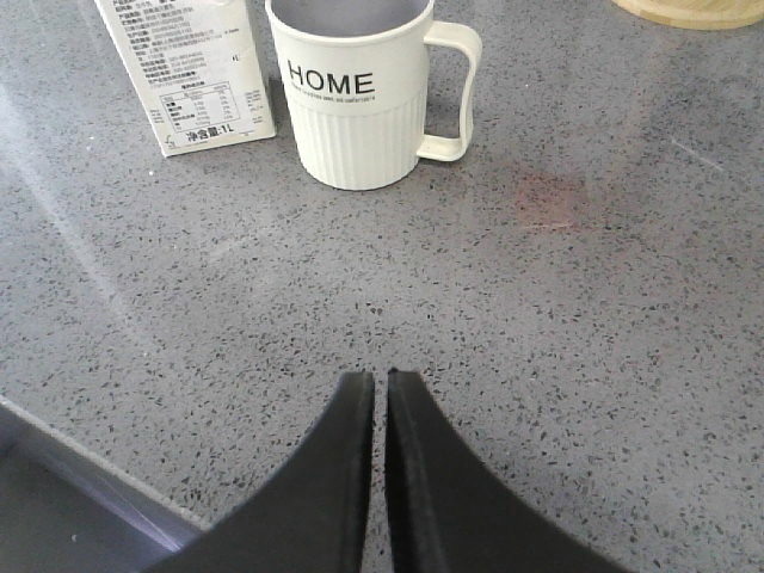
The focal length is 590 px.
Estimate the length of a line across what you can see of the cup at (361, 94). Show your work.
Physical size ≈ 9.9 cm
Edges: (285, 94), (472, 94)
Size in pixels = 472 - 285 = 187 px
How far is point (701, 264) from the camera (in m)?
0.302
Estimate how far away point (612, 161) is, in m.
0.352
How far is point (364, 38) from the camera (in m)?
0.268
